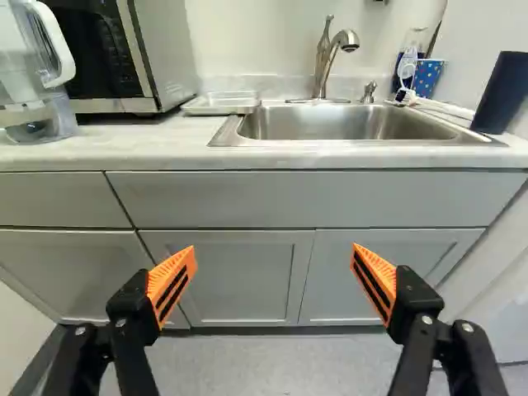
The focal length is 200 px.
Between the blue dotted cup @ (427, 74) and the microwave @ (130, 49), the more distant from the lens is the blue dotted cup.
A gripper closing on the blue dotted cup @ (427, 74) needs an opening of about 7.9 cm.
